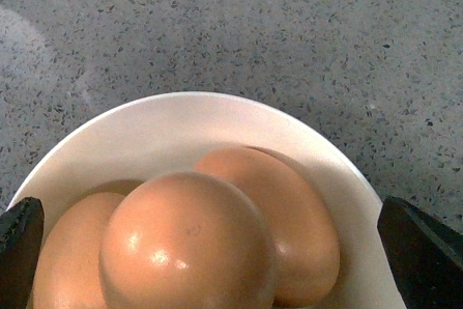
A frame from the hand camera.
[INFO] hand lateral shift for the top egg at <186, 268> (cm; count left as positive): +0.5
